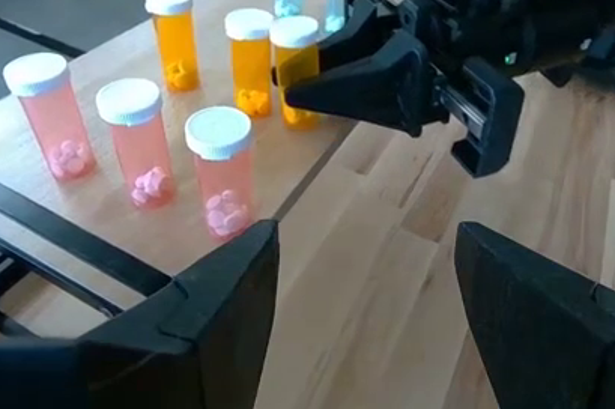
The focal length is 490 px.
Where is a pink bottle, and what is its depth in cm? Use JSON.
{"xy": [36, 72], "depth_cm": 21.7}
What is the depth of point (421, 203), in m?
0.461
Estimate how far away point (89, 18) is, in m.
2.309
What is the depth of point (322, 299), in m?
0.379
